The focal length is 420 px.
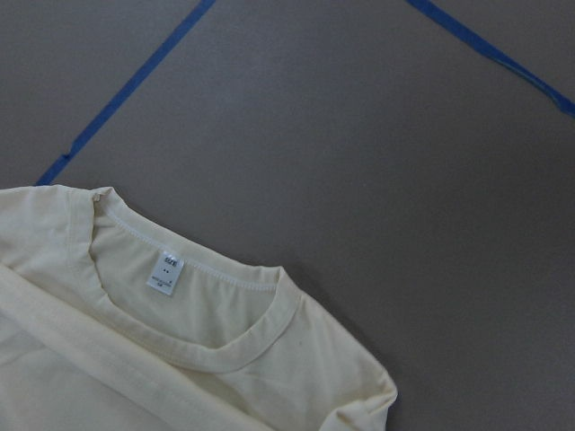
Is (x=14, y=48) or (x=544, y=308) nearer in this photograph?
(x=544, y=308)

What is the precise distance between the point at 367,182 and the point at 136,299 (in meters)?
0.186

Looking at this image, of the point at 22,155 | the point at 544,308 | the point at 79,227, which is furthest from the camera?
the point at 22,155

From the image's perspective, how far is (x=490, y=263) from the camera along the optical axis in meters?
0.269

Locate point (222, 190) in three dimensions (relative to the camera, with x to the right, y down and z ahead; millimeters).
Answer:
(-49, -17, 307)

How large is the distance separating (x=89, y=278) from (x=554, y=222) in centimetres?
32.6

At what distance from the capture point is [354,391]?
26.6 centimetres

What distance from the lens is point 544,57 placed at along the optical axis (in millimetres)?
282

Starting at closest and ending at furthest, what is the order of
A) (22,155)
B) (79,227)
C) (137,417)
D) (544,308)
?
(544,308), (137,417), (79,227), (22,155)

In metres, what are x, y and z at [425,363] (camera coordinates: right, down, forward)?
(0.088, 0.096, 0.266)

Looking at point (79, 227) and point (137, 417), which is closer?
point (137, 417)

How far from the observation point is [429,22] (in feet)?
0.984

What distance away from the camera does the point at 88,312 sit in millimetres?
308

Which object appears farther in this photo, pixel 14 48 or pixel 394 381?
pixel 14 48

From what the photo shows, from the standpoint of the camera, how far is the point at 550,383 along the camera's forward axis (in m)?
0.252

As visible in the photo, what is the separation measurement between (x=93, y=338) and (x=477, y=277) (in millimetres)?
269

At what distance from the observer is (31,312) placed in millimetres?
309

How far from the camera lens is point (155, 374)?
11.42 inches

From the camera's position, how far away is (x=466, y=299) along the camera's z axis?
268 millimetres

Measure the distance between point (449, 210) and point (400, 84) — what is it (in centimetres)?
9.6

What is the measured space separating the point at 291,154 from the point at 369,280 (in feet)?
0.344

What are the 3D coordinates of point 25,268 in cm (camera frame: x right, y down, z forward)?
(-20.3, 4.2, 32.0)

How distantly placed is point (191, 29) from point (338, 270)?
0.731 ft
